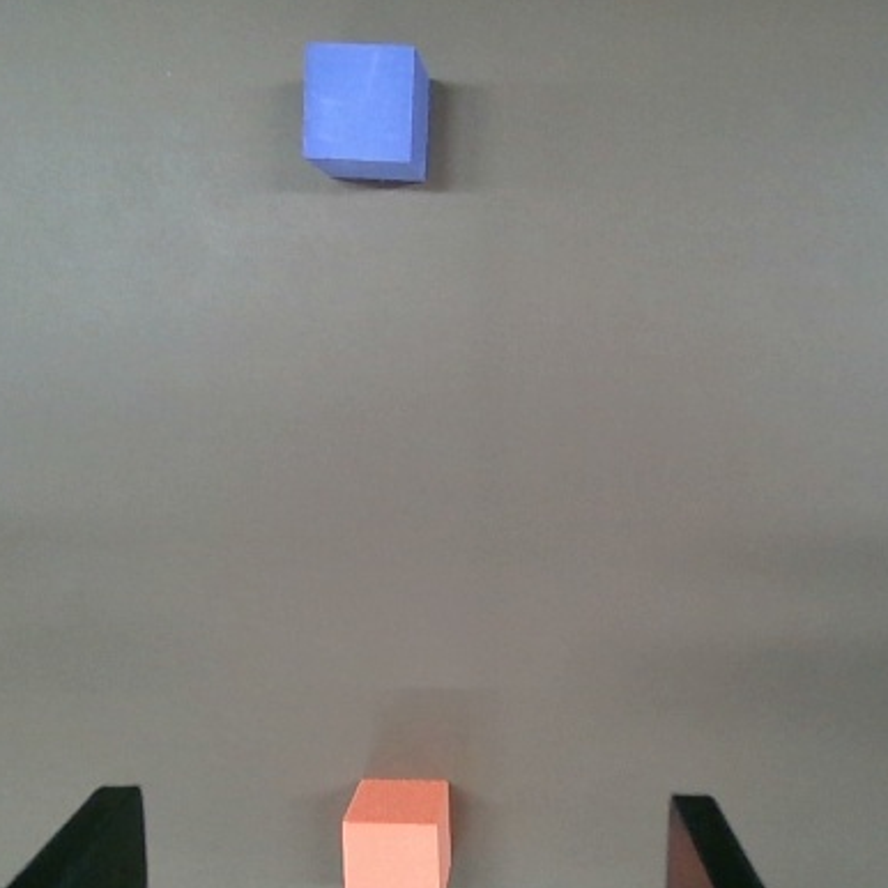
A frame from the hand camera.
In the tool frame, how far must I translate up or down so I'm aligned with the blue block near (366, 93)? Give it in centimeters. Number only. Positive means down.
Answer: -23.3
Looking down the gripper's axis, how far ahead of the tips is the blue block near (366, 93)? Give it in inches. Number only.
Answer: 13.4
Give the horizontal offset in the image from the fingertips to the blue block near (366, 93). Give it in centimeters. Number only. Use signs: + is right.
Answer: -4.3
